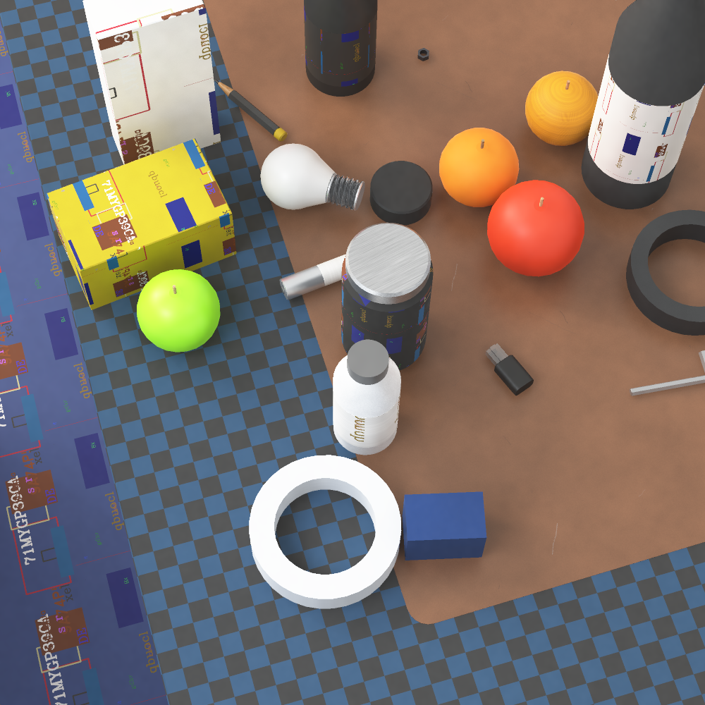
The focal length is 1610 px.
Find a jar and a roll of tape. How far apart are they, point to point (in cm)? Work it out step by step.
Jar: at (387, 291), depth ≈ 116.4 cm
Roll of tape: at (324, 479), depth ≈ 121.6 cm
Offset in the image plane ≈ 14.7 cm
Depth offset = 121.6 - 116.4 = 5.2 cm
Total distance = √(offset in the image plane² + depth offset²) = √(14.7² + 5.2²) = 15.6 cm
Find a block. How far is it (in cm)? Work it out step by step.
Location: (443, 526)
Edges: (403, 527), (485, 524)
Apparent size = √((485 - 403)² + (527 - 524)²) = 82 px
Actual size ≈ 6.0 cm
Depth = focal length · actual size / apparent size = 1610 · 6.0 / 82 = 117.8 cm
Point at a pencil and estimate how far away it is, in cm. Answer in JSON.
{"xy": [254, 112], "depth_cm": 137.7}
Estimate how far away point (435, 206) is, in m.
1.348
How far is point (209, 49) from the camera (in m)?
1.256
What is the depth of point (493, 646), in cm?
118.4
